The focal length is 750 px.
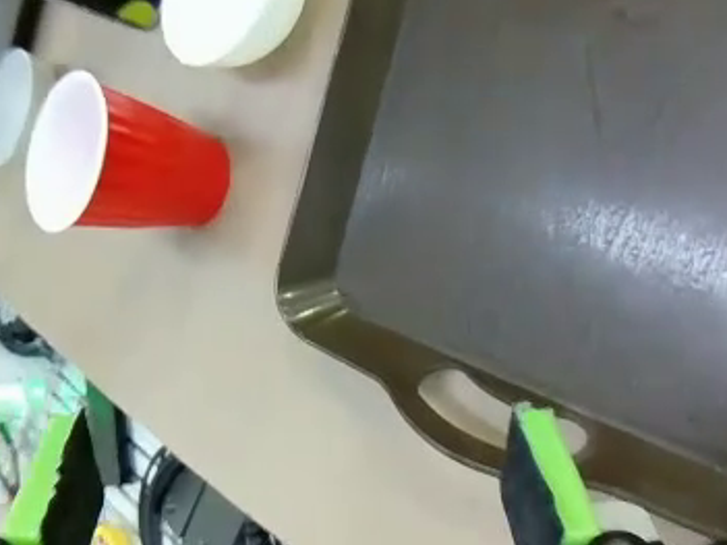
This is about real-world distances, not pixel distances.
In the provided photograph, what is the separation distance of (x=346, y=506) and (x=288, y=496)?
0.044m

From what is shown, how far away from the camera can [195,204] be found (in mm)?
471

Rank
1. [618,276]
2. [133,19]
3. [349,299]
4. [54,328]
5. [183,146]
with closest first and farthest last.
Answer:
[618,276] → [349,299] → [183,146] → [133,19] → [54,328]

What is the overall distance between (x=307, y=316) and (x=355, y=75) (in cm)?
13.1

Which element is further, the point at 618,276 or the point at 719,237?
the point at 618,276

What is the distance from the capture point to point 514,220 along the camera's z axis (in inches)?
13.44

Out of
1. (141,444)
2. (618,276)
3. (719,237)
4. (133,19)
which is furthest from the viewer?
(141,444)

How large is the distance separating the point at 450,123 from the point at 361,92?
0.056 m

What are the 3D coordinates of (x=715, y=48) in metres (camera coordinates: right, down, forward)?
(0.150, -0.090, 0.282)

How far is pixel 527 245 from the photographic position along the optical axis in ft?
1.106

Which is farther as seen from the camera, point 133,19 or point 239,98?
point 133,19

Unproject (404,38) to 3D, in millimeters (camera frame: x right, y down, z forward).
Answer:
(24, -125, 391)

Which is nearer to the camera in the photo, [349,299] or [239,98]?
[349,299]

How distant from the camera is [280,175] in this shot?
452mm

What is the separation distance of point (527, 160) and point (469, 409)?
0.117 metres

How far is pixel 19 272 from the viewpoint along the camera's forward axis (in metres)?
0.682

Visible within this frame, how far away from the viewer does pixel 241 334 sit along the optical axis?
46.1 cm

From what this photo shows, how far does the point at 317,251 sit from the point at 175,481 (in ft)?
1.331

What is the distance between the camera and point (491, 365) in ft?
1.133

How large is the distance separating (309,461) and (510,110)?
8.57 inches

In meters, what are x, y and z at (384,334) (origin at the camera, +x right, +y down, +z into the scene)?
(0.011, 0.032, 0.384)

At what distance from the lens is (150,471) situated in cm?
72.5

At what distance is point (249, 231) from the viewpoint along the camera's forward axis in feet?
1.529
